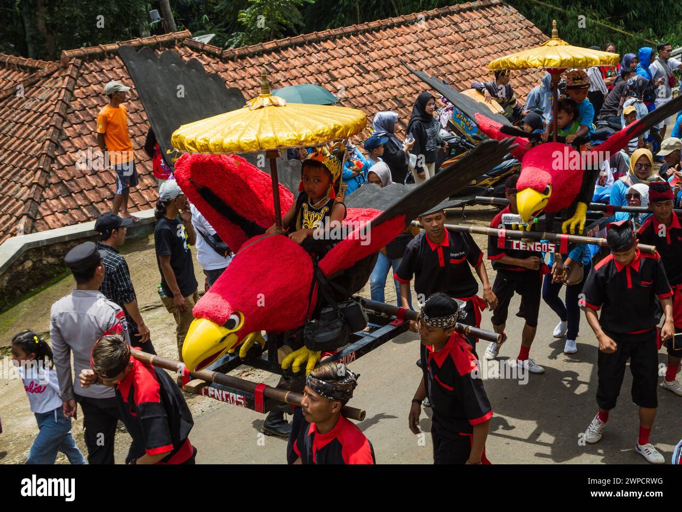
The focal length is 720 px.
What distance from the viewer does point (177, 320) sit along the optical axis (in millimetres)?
6986

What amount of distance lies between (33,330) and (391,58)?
8.23 metres

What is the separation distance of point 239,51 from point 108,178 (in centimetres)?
367

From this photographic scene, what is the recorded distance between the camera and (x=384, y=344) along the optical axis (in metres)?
7.82

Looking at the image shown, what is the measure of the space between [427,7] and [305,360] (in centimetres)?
1661

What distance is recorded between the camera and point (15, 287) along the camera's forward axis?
893cm

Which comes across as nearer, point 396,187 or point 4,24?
point 396,187

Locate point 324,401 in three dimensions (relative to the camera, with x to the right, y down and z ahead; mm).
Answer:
(-85, 744, 3654)

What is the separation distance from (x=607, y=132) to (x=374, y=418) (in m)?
3.24

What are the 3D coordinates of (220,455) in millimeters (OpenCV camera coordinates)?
(-1004, 1662, 5974)

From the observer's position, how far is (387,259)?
774cm

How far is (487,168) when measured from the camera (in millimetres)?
3773

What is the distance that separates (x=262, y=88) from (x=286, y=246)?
91 cm

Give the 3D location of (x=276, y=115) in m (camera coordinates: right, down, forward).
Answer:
(-0.34, -0.74, 3.76)

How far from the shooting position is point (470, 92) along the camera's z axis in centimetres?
1048

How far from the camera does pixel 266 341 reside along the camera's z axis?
457cm

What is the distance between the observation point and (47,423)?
5448mm

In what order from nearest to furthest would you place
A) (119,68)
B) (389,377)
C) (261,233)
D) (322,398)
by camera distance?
(322,398) < (261,233) < (389,377) < (119,68)

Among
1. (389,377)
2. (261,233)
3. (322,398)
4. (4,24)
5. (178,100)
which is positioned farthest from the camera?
(4,24)

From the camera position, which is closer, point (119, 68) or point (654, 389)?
point (654, 389)

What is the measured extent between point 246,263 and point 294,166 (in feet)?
6.24

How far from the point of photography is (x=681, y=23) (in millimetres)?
19177

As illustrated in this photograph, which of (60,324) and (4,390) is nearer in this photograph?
(60,324)
